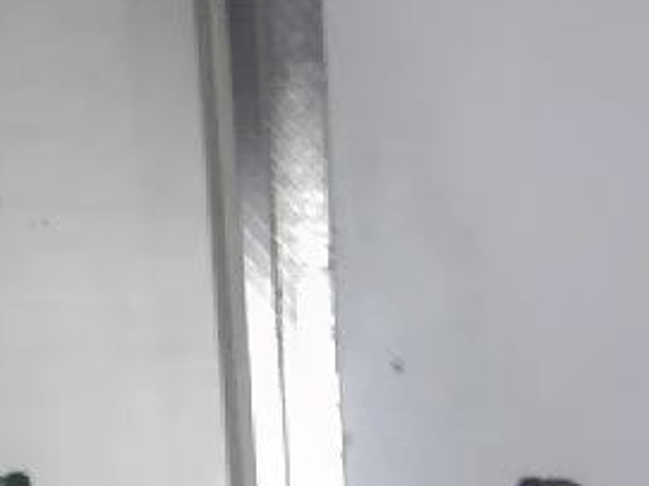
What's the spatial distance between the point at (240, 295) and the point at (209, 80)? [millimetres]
They're about 39 millimetres apart.
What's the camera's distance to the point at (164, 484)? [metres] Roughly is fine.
Roughly 0.22 metres from the viewpoint.
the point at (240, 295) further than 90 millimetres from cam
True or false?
True.
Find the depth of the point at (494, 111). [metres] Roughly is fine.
I'd say 0.21 metres.
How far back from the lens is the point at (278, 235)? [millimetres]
Maybe 207 millimetres.
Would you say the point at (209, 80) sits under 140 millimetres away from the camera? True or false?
False.
